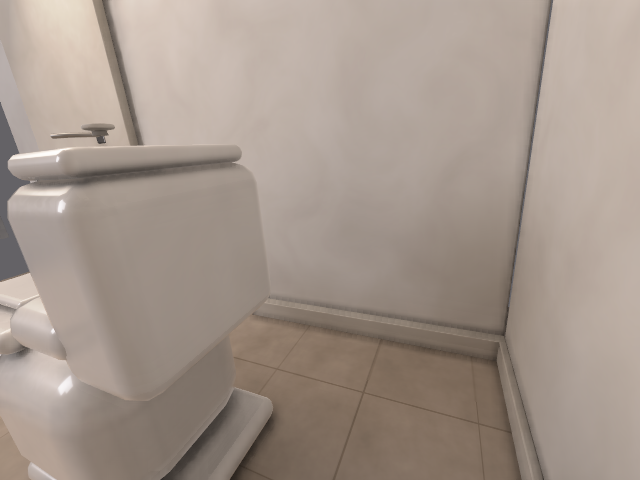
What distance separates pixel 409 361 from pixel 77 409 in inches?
40.56

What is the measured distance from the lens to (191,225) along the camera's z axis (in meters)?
0.497

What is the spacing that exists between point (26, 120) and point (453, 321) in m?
2.860

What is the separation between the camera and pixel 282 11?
107.8 cm

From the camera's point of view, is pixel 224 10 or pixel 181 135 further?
pixel 181 135

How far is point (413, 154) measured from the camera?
3.447 feet

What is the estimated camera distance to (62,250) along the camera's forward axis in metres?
0.379

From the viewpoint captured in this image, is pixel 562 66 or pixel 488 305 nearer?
pixel 562 66

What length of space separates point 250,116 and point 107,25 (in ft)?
2.946

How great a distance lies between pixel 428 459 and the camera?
0.790 metres

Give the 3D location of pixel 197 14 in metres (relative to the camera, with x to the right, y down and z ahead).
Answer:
(-0.518, -0.954, 1.215)

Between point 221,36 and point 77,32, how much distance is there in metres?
0.855

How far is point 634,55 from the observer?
0.415 metres

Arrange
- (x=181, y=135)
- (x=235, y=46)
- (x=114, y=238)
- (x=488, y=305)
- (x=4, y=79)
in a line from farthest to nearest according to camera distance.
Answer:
(x=4, y=79), (x=181, y=135), (x=235, y=46), (x=488, y=305), (x=114, y=238)

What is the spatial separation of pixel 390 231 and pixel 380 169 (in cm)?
25.2

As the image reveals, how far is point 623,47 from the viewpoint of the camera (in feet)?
1.455

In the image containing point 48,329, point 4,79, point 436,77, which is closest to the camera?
point 48,329

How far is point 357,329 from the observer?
1.324m

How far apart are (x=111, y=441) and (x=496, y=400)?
107.9 cm

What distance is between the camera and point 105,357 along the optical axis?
1.398ft

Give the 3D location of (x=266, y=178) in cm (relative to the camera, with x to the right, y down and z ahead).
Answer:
(-24.7, -28.4, 132.7)

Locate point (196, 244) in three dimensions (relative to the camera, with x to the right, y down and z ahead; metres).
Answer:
(-0.219, 0.008, 0.509)

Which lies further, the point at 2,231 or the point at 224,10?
the point at 2,231
